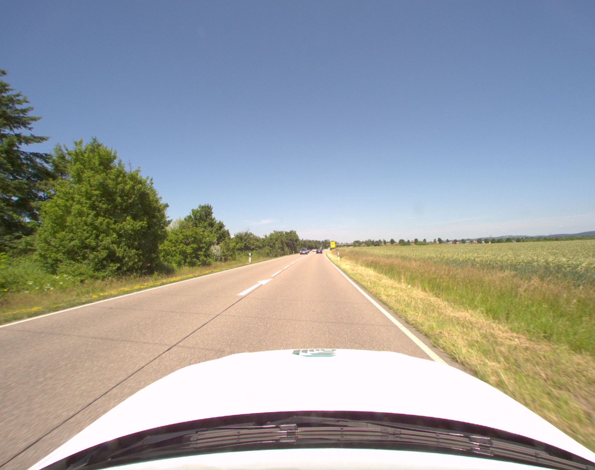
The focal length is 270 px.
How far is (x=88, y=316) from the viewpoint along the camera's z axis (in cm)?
650

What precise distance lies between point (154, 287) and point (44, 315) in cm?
476

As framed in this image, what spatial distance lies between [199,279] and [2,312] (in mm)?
6918

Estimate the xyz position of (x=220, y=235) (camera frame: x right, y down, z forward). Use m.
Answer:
(-11.31, 0.14, 40.54)

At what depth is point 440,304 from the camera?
7.09 meters

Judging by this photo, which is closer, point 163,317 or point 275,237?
point 163,317

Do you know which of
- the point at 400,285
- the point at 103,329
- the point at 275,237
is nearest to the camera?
the point at 103,329

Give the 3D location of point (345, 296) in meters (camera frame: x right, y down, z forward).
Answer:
(1.54, 1.93, 8.38)

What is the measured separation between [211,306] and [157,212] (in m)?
13.2

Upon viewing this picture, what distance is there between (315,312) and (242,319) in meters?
1.69

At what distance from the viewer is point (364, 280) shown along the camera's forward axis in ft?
38.1

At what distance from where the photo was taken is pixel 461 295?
738cm

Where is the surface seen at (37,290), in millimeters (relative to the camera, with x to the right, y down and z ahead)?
(-9815, 2086, 10611)

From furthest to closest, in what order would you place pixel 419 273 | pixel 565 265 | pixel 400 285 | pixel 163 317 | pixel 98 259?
pixel 98 259
pixel 419 273
pixel 400 285
pixel 565 265
pixel 163 317

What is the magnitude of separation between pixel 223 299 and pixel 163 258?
47.6ft

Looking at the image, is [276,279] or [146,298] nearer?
[146,298]

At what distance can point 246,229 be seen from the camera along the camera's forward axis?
148 ft

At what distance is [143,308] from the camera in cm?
709

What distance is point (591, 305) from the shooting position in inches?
193

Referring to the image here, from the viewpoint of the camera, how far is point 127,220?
14.6 meters

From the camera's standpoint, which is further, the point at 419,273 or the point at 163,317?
the point at 419,273

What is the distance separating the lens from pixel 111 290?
35.8 feet

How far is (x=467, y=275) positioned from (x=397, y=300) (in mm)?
3704
